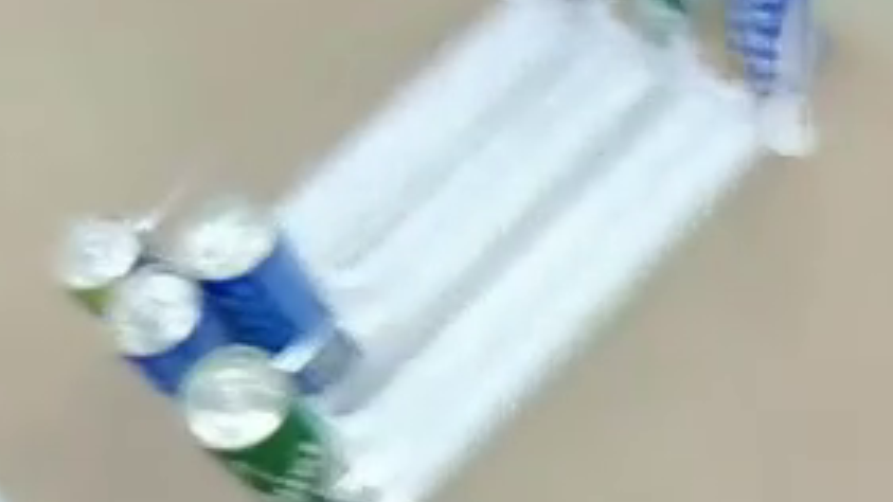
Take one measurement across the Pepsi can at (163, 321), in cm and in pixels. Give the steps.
True size ≈ 4.8 cm
Opposite edges: (128, 357), (198, 287)
Apparent size = √((198 − 128)² + (357 − 287)²) = 99 px
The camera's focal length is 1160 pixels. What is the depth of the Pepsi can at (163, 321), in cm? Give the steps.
Distance from the camera = focal length × true size / apparent size = 1160 × 4.8 / 99 = 56.2 cm
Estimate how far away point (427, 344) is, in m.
0.662
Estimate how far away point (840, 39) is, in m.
0.675
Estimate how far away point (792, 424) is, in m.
0.573
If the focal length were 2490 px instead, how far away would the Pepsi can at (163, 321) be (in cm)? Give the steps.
Distance from the camera = focal length × true size / apparent size = 2490 × 4.8 / 99 = 120.7 cm
